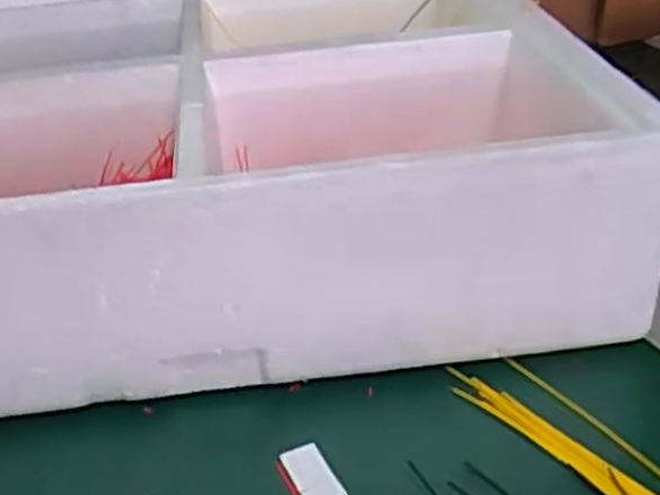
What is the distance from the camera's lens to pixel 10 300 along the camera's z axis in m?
0.325

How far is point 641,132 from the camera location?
1.078ft

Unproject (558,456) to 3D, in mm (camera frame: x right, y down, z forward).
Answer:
(88, 81, 337)

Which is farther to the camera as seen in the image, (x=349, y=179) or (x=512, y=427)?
(x=512, y=427)

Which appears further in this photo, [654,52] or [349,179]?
[654,52]

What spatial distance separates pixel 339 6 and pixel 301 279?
31.4 centimetres

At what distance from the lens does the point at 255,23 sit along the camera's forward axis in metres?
0.589

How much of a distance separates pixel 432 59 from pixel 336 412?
0.205 metres

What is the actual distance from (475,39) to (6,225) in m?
0.271

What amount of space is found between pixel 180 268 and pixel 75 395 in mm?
82

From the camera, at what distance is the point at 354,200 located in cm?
31.7

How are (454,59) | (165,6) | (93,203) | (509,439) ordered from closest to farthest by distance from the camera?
1. (93,203)
2. (509,439)
3. (454,59)
4. (165,6)

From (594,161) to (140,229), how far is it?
0.176 m

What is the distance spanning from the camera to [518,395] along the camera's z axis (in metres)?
0.369

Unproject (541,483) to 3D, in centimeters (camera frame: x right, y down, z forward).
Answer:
(7.9, 8.8, 32.8)

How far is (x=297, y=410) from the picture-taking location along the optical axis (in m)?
0.366

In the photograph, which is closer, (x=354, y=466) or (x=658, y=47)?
(x=354, y=466)

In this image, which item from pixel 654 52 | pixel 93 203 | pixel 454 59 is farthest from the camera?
pixel 654 52

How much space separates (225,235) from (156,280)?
3.5cm

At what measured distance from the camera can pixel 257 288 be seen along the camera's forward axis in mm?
333

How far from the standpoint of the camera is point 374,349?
360mm

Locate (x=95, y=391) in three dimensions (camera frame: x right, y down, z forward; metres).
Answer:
(-0.101, 0.062, 0.357)

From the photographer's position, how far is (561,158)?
32.0 centimetres
